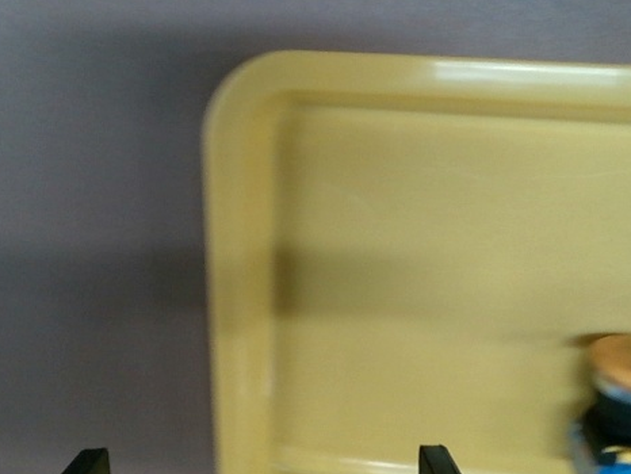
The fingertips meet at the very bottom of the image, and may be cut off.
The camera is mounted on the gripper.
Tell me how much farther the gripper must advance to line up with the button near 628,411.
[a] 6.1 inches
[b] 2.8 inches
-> [b] 2.8 inches
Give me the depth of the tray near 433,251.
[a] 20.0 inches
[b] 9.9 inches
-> [b] 9.9 inches
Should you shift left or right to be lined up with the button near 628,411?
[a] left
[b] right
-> [b] right
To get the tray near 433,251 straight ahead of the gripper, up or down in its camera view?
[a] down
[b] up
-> [b] up
